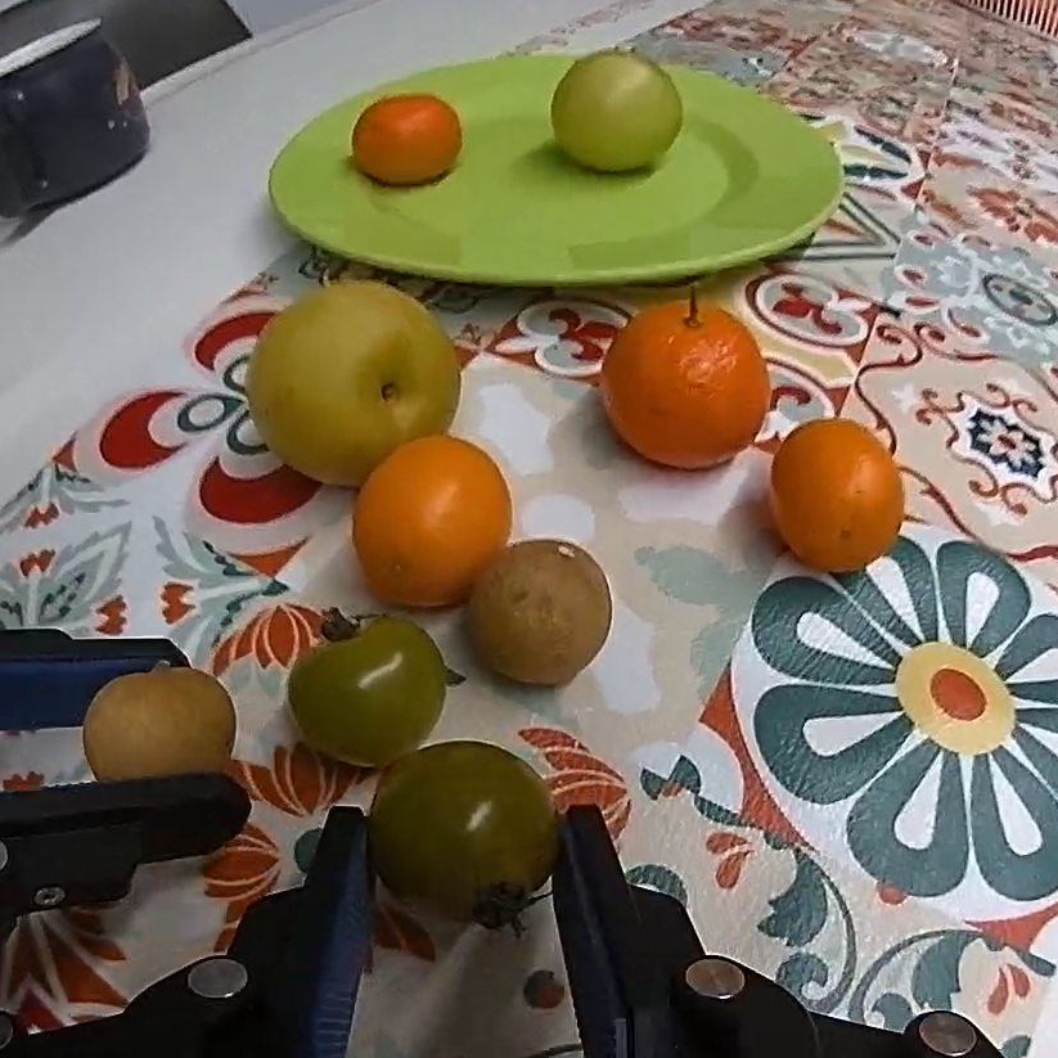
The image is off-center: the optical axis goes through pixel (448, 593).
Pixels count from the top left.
In inches, what is the displacement from the camera's optical center to the dark blue mug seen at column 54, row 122? Use the axes x forward, y right, z up. 11.8, -8.0, 9.7
